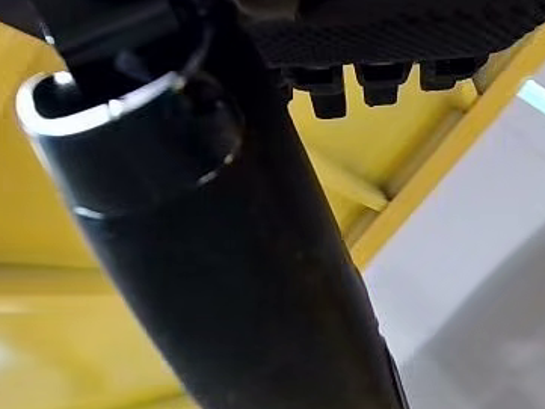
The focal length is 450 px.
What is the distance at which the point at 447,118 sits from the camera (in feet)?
1.304

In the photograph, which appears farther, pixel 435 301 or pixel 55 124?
pixel 435 301

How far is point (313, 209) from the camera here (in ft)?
0.211

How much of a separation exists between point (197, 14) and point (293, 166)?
0.069ft

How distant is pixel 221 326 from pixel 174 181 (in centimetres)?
2.2

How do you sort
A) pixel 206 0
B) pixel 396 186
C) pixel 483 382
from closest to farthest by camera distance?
pixel 206 0, pixel 396 186, pixel 483 382

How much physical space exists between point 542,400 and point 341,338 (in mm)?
709

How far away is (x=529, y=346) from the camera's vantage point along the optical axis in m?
0.622

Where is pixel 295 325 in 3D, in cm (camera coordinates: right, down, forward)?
(0.3, 1.7, 6.5)

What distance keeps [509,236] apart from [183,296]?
70.1 cm

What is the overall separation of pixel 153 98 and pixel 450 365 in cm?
74.0

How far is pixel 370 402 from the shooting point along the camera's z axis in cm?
7.3

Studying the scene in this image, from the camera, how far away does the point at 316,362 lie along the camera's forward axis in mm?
68

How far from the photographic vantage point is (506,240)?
656mm

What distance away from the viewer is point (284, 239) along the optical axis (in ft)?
0.199

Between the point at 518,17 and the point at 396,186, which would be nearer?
the point at 518,17

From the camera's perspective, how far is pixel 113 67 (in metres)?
0.058

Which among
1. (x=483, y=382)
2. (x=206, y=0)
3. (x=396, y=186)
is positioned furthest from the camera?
(x=483, y=382)

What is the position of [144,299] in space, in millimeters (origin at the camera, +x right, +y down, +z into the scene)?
(-17, 13, 64)

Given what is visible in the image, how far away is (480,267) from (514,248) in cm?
5.8

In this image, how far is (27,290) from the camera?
21.1cm

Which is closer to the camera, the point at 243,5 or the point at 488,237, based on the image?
the point at 243,5

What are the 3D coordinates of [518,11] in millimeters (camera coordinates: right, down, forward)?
(33, -26, 58)
